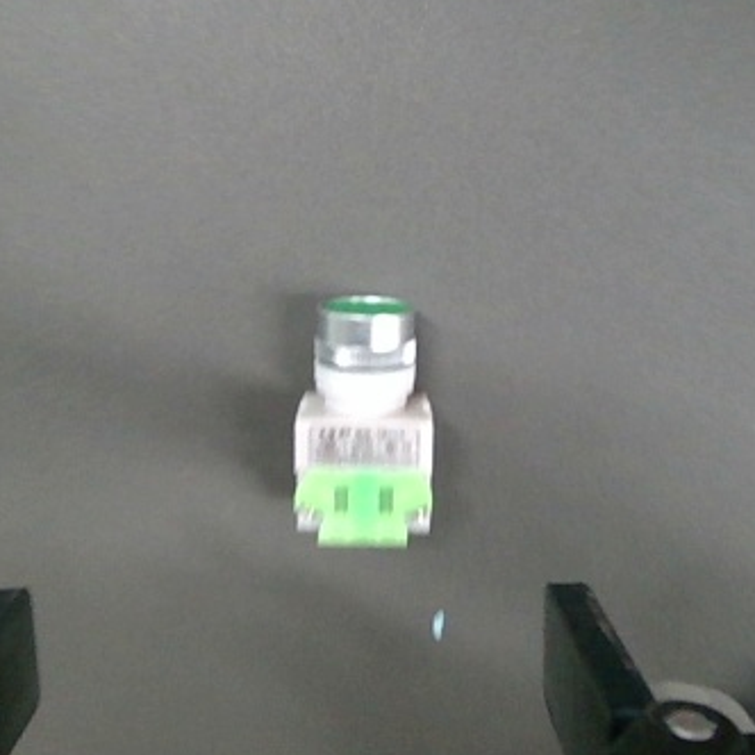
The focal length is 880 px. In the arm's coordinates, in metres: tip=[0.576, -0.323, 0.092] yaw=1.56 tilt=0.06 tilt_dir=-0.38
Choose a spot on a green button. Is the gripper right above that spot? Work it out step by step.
Green button: at (364, 426)
Going straight down, the gripper lands at: (315, 505)
Offset right in the image ≈ 0.014 m
Offset up in the image ≈ 0.022 m
Image right, in the arm's axes = (cos(yaw), sin(yaw)) = (cos(1.56), sin(1.56)) = (0.011, 1.000)
Image up, in the arm's axes = (-sin(yaw), cos(yaw)) = (-1.000, 0.011)
Move = offset right × image right + offset up × image up = 0.014 × (0.011, 1.000) + 0.022 × (-1.000, 0.011) = (-0.022, 0.014) m
Goal = tip + move = (0.576, -0.323) + (-0.022, 0.014) = (0.554, -0.309) m
Length of the move = √((-0.022)² + 0.014²) = 0.026 m
Lined up (within 0.02 m)? 0.026 ≥ 0.02, so no
